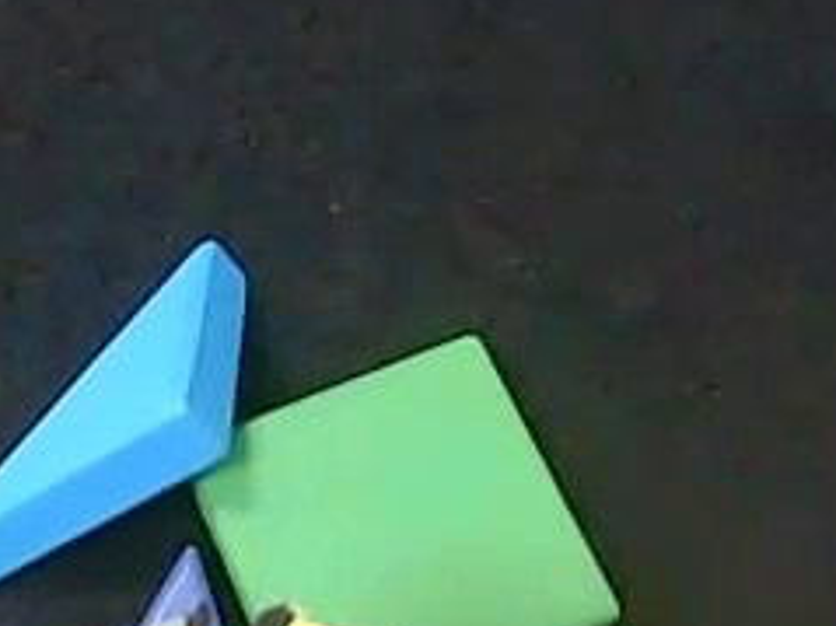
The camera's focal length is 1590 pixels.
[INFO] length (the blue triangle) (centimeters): 3.9
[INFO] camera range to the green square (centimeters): 16.7
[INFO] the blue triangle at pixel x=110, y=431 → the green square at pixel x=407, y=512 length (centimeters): 3.2
